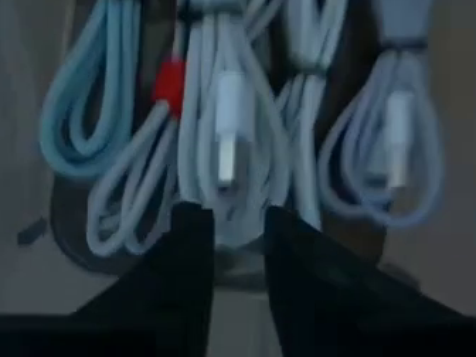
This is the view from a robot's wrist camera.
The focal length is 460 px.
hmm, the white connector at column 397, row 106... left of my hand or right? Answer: right
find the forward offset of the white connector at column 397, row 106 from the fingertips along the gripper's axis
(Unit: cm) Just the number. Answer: 4.7
